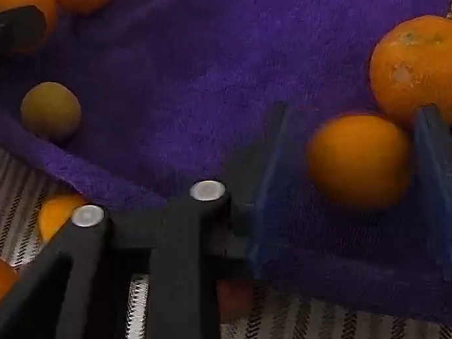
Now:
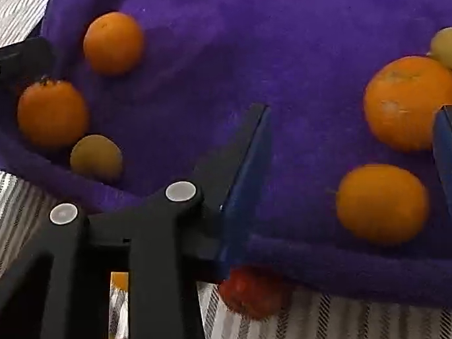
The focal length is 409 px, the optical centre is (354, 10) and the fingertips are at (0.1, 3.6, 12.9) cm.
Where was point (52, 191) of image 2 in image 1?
[5, 145]
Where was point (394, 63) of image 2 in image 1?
[409, 23]
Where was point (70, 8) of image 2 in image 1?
out of view
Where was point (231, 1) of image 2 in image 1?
out of view
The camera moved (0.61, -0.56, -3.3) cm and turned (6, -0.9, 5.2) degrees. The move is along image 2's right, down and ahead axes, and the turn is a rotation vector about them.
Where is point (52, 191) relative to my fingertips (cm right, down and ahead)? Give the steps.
In image 1: (5, 145)
Lens distortion: too large to triangulate
Estimated depth ≈ 15.0 cm
Right of the camera ≈ -15.4 cm
Down from the camera ≈ 9.2 cm
Offset = (right, down, depth) − fingertips = (-15.4, 9.2, 15.0) − (0.1, 3.6, 12.9) = (-15.5, 5.6, 2.1) cm
Would closing now pinch that exact spot? no
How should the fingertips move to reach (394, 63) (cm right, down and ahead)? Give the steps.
In image 1: (409, 23)
Lens distortion: small
With the camera's turn undone = (409, 23) rotated by (-6, 0.9, -5.2) degrees = (419, 61)
Shift in x = 419 − 394 = 25 px
Pixels from centre = 419 − 354 = 65 px
Depth = (focal length × move right − pixels from centre × move ahead) ÷ shift = (409 × 0.61 − 65 × (-3.3)) ÷ 25 = (249.49 − (-214.5)) ÷ 25 = 463.99 ÷ 25 = 18.6 cm
Right of the camera = (x − centre x) × depth ÷ focal length = (394 − 354) × 18.6 ÷ 409 = 1.8 cm
Down from the camera = (y − centre y) × depth ÷ focal length = (63 − 10) × 18.6 ÷ 409 = 2.4 cm
Offset = (right, down, depth) − fingertips = (1.8, 2.4, 18.6) − (0.1, 3.6, 12.9) = (1.7, -1.2, 5.7) cm
Would closing now pinch that exact spot? no
